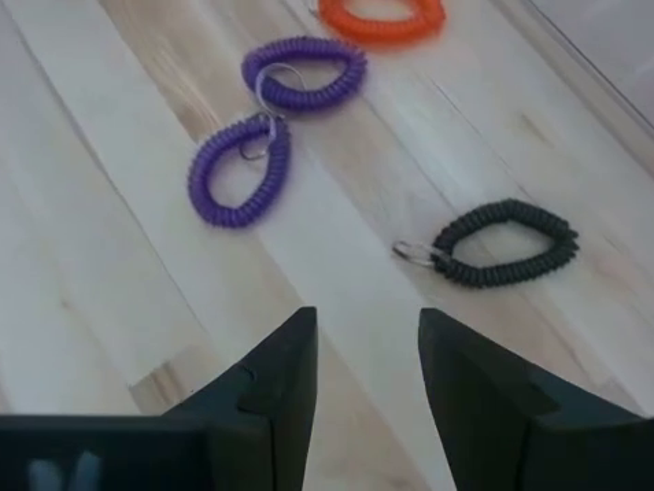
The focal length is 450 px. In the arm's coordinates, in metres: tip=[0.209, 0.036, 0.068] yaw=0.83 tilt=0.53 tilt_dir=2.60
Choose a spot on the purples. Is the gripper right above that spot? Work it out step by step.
Purples: pixel (246, 172)
Spot straight below the gripper: (374, 321)
Gap right in the image: about -0.059 m
Gap up in the image: about 0.068 m
Image right, in the arm's axes = (cos(yaw), sin(yaw)) = (cos(0.83), sin(0.83)) = (0.675, 0.738)
Image up, in the arm's axes = (-sin(yaw), cos(yaw)) = (-0.738, 0.675)
Move = gap right * image right + gap up * image up = -0.059 * (0.675, 0.738) + 0.068 * (-0.738, 0.675) = (-0.090, 0.002) m
New position = tip + move = (0.209, 0.036) + (-0.090, 0.002) = (0.119, 0.038) m
Length of the move = sqrt((-0.090)^2 + 0.002^2) = 0.090 m
Lined up (within 0.02 m)? 0.090 >= 0.02, so no
